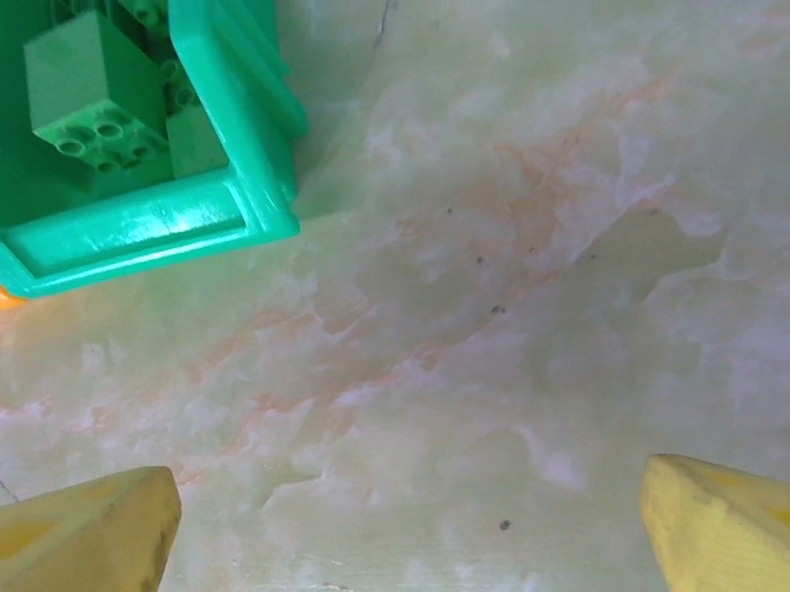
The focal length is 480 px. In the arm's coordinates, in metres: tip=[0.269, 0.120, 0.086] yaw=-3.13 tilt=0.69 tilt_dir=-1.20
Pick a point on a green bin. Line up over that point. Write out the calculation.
Green bin: pixel (162, 227)
Going straight down, the gripper lands at: (469, 446)
Offset right in the image ≈ -0.097 m
Offset up in the image ≈ 0.077 m
Image right, in the arm's axes = (cos(yaw), sin(yaw)) = (cos(-3.13), sin(-3.13)) = (-1.000, -0.012)
Image up, in the arm's axes = (-sin(yaw), cos(yaw)) = (0.012, -1.000)
Move = offset right · image right + offset up · image up = -0.097 · (-1.000, -0.012) + 0.077 · (0.012, -1.000) = (0.098, -0.076) m
Target = tip + move = (0.269, 0.120) + (0.098, -0.076) = (0.367, 0.044) m
Distance to move = √(0.098² + (-0.076)²) = 0.124 m
Lined up before the move (within 0.02 m)? 0.124 ≥ 0.02, so no
